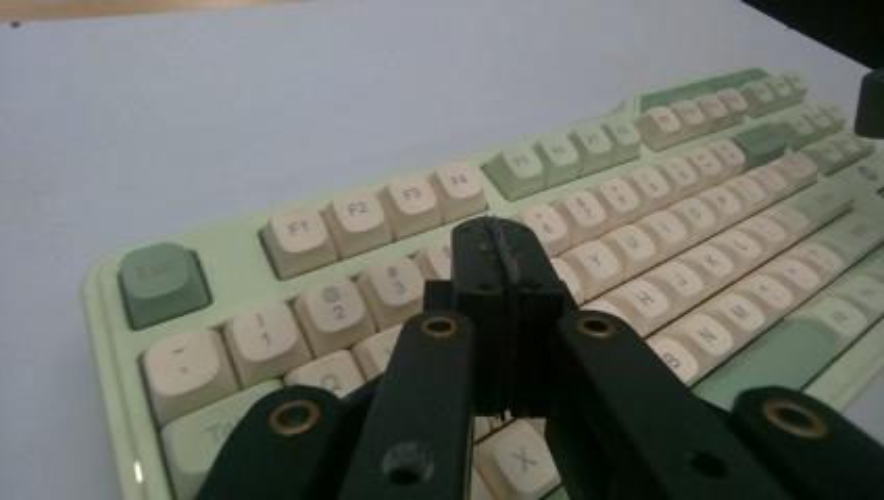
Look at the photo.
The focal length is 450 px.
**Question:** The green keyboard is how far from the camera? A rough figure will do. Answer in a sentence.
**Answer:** It's about 18 centimetres away.

